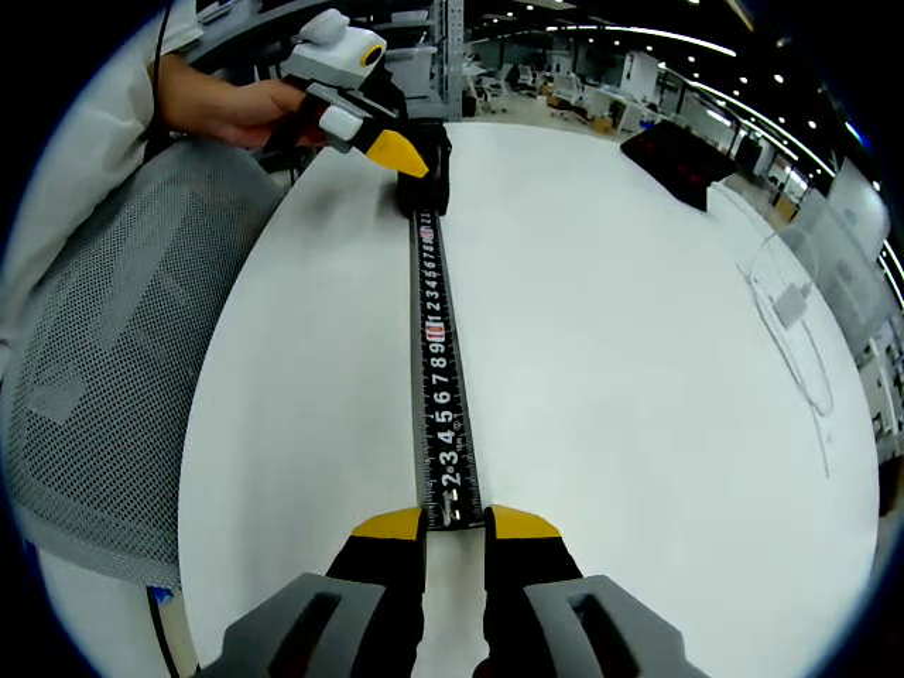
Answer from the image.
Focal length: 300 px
1. i need the depth for the tape measure
[cm]
11.7
2. I'm about to grab the tape measure. How wide is it in cm?
2.5
